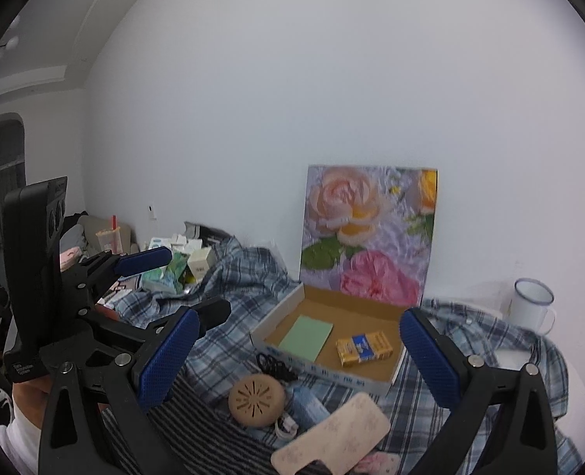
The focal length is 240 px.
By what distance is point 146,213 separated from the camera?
41.69 inches

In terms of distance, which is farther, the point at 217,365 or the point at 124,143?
the point at 124,143

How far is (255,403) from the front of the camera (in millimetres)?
252

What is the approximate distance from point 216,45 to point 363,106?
584mm

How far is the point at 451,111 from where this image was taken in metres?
0.357

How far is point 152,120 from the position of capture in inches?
33.93

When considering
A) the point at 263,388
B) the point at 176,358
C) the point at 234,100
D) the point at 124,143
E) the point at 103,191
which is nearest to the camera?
the point at 176,358

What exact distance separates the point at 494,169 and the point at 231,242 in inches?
27.14

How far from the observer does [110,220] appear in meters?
1.397

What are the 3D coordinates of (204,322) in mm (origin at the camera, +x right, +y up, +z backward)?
(-51, -49, -126)

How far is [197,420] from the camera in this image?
0.221 m

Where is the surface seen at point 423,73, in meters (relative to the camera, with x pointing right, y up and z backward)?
(0.276, 0.350, -0.359)

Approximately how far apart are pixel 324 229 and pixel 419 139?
29.4 cm

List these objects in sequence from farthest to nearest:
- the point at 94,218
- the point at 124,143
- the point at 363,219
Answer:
the point at 94,218
the point at 124,143
the point at 363,219

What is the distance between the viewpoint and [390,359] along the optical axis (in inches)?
12.90

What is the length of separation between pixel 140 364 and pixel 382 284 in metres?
0.480

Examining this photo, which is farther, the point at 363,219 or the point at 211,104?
the point at 211,104

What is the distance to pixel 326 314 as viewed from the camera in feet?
1.496

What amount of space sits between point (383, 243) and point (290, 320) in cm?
24.3

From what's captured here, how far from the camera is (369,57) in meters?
0.407

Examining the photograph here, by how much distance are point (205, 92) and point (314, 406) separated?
34.84 inches

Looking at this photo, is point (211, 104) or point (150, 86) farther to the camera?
point (150, 86)

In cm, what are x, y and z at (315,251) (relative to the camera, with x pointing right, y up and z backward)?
(5.4, -3.3, -55.7)
